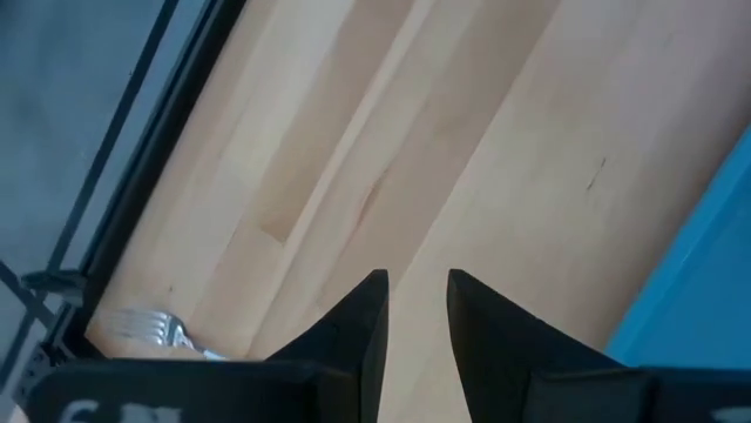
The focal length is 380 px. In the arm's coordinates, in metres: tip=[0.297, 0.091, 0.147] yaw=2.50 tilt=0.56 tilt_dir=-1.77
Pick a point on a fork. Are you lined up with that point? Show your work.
Fork: at (153, 327)
Going straight down, the gripper lands at: (455, 277)
Offset right in the image ≈ -0.266 m
Offset up in the image ≈ -0.044 m
Image right, in the arm's axes = (cos(yaw), sin(yaw)) = (cos(2.50), sin(2.50)) = (-0.801, 0.598)
Image up, in the arm's axes = (-sin(yaw), cos(yaw)) = (-0.598, -0.801)
Move = offset right · image right + offset up · image up = -0.266 · (-0.801, 0.598) + (-0.044) · (-0.598, -0.801) = (0.239, -0.124) m
Target = tip + move = (0.297, 0.091) + (0.239, -0.124) = (0.536, -0.033) m
Length of the move = √(0.239² + (-0.124)²) = 0.269 m
Lined up (within 0.02 m)? 0.269 ≥ 0.02, so no
